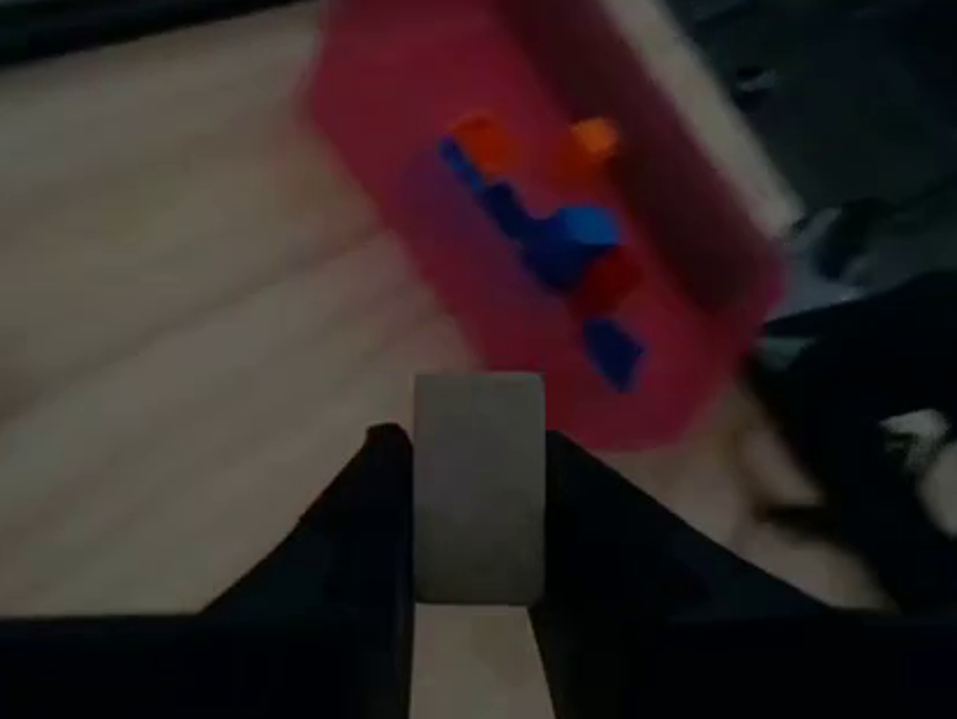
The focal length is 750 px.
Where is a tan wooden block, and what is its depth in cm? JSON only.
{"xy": [481, 433], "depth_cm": 8.6}
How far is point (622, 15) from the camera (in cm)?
57.0
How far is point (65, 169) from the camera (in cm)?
30.9
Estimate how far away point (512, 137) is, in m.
0.455
